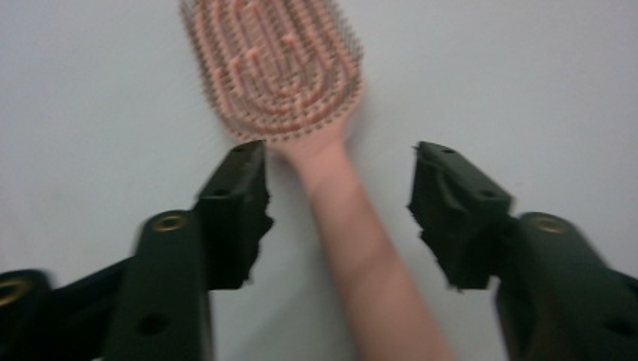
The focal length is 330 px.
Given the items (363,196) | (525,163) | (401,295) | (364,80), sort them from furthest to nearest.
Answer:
1. (364,80)
2. (525,163)
3. (363,196)
4. (401,295)

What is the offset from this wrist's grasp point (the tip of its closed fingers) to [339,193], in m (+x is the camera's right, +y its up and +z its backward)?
(-0.003, -0.003, -0.006)

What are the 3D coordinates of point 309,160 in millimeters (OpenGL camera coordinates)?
(-4, 9, -139)

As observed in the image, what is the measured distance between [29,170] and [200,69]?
100 mm

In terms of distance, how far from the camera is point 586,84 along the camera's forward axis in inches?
5.85

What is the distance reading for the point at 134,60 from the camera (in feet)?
0.592

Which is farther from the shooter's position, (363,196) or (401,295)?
(363,196)

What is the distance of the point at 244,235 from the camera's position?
7.9 cm

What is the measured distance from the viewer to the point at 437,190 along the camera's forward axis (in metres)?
0.089

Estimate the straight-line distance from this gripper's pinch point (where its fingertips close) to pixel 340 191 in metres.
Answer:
0.007

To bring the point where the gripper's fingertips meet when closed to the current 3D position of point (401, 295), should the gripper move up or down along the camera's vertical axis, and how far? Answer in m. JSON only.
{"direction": "down", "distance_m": 0.032}

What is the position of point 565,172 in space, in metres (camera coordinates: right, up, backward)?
(0.104, 0.004, -0.137)

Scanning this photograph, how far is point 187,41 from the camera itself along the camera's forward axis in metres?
0.181

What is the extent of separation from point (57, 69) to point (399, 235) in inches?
8.13

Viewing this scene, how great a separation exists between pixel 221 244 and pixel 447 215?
57 mm

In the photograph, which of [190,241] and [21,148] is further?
[21,148]

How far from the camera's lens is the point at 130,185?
156mm

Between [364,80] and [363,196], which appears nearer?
[363,196]

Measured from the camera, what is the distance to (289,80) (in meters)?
0.159

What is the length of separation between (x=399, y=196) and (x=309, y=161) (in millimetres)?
42

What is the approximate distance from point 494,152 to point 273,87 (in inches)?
4.16

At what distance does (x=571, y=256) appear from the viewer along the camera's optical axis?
0.202ft

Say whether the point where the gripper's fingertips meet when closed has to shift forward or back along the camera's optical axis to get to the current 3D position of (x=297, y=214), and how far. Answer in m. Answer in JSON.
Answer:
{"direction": "forward", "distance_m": 0.031}

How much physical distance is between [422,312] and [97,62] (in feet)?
0.680

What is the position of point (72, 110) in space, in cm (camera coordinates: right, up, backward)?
(-13.2, 3.8, -17.4)

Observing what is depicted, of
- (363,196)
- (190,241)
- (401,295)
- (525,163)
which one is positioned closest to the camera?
(190,241)

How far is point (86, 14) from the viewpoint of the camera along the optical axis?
19.6 cm
